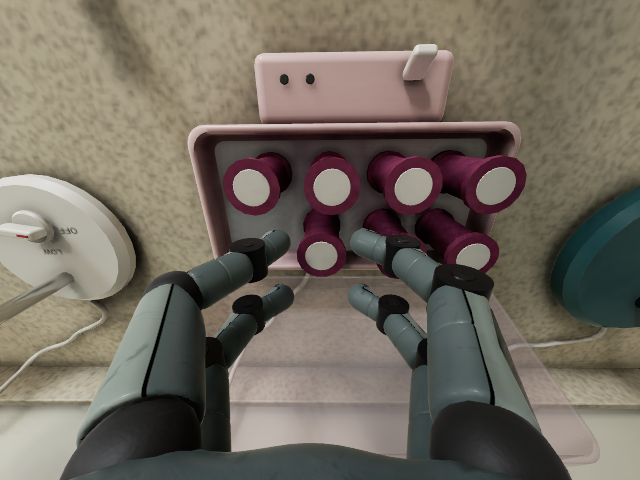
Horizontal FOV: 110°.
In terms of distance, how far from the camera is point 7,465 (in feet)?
0.801

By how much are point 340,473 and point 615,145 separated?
0.338 m

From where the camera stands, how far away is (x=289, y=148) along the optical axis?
0.180 meters

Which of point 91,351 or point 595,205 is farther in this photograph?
point 91,351

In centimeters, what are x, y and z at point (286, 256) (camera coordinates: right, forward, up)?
(-3.2, 21.7, -1.6)

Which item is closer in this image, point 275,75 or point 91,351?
point 275,75

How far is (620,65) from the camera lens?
0.179 metres

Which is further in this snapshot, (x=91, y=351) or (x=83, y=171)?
(x=91, y=351)

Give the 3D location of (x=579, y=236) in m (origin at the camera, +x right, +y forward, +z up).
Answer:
(0.262, 0.226, 0.004)

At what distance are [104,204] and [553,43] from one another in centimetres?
42.4

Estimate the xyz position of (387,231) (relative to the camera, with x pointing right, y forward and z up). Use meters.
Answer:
(0.049, 0.164, 0.006)

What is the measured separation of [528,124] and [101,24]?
35.7 cm

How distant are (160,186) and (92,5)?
0.441ft

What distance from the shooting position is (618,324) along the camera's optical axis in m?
0.253

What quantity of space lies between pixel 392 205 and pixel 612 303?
0.992ft

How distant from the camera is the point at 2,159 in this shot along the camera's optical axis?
214 mm

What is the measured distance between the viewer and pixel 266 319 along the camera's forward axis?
0.411ft

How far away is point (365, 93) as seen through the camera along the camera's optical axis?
6.26 inches

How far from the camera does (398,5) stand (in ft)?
0.543

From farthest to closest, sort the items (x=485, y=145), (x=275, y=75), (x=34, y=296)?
(x=34, y=296) > (x=485, y=145) > (x=275, y=75)

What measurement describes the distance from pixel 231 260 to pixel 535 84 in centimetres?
27.0

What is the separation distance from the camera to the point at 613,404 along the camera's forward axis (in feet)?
0.929

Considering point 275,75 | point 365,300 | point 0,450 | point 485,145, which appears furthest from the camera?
point 0,450
